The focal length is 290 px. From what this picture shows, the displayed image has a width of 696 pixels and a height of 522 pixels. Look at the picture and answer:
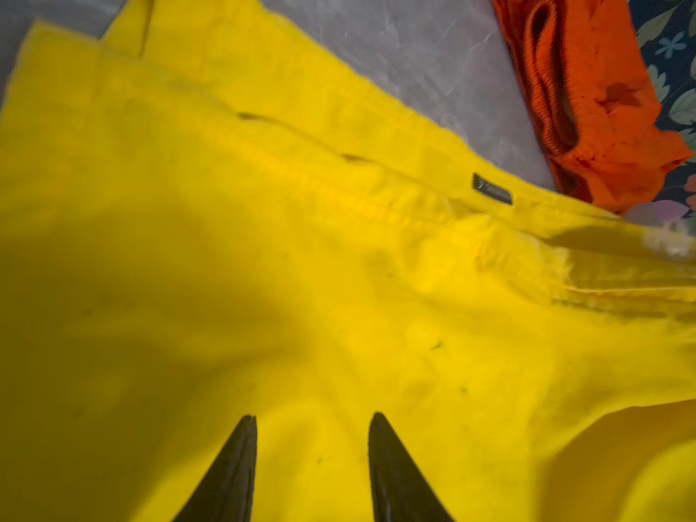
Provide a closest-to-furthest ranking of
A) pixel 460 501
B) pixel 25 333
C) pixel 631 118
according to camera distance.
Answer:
pixel 25 333, pixel 460 501, pixel 631 118

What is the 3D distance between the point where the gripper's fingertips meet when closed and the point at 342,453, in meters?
0.057

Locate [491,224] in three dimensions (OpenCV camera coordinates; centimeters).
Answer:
(9.3, -2.3, 20.5)

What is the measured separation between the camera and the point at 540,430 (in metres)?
0.197

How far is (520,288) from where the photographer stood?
8.53 inches

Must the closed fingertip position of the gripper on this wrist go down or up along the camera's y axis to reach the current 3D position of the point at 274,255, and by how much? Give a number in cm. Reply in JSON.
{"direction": "up", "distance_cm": 5.4}

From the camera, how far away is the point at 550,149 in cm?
30.7

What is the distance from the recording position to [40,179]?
92 millimetres

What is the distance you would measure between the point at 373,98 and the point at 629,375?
0.244 m

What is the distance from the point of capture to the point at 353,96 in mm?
175

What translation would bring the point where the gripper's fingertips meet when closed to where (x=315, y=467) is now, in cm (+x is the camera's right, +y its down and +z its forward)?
(-0.4, 3.7, 3.9)

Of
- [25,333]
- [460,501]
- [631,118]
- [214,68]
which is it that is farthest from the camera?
[631,118]

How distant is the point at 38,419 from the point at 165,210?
79 mm

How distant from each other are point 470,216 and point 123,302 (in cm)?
19.3

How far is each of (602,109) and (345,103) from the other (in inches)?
11.19

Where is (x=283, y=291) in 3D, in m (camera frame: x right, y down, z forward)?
(-0.030, 0.013, 0.129)

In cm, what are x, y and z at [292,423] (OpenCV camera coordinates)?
(-2.5, 6.8, 12.7)

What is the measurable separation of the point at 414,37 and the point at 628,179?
0.291m

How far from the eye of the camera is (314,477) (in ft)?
0.430

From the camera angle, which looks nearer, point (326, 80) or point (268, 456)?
point (268, 456)

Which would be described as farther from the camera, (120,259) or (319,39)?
(319,39)

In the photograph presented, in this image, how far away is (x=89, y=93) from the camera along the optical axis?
103 mm

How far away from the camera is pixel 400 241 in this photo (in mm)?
169

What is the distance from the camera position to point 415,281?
168 millimetres

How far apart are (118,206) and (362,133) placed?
130 millimetres

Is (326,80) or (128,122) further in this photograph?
(326,80)

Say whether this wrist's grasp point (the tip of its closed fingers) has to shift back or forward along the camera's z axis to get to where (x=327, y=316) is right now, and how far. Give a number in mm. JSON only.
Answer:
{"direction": "forward", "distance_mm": 45}
